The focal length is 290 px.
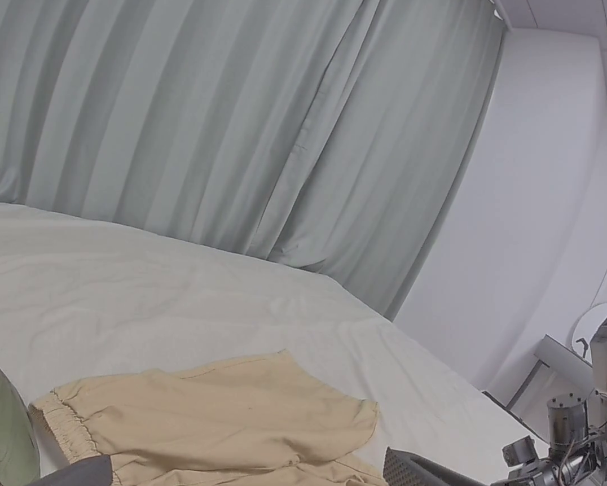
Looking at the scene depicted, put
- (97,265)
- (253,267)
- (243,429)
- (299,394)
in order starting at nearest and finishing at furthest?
1. (243,429)
2. (299,394)
3. (97,265)
4. (253,267)

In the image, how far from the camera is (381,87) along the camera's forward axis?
1.494m

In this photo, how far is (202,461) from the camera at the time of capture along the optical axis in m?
0.205

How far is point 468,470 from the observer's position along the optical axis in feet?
1.413

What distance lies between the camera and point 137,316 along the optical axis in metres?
0.451

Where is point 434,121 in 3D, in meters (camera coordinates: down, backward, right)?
(-0.773, -1.797, 0.822)

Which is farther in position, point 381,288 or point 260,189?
point 381,288

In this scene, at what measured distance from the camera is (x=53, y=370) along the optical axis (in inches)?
9.60

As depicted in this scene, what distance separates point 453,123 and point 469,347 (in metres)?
1.547

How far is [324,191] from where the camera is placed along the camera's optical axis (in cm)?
151.8

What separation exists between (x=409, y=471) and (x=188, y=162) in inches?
47.39

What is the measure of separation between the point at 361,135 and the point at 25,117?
144.8 cm

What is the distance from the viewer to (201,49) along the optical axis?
0.986m

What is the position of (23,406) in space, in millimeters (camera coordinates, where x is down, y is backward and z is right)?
(151, -175, -277)

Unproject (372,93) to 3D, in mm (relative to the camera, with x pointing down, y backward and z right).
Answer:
(-764, -1476, 366)

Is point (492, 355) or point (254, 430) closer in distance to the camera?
point (254, 430)

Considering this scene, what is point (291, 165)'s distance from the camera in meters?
1.361

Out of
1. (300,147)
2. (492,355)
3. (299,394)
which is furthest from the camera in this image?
(492,355)

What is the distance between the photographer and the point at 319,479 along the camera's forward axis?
0.266 metres

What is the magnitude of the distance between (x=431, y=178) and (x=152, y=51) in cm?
173.8

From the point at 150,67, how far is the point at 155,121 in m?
0.197

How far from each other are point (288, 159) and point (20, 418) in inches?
52.17
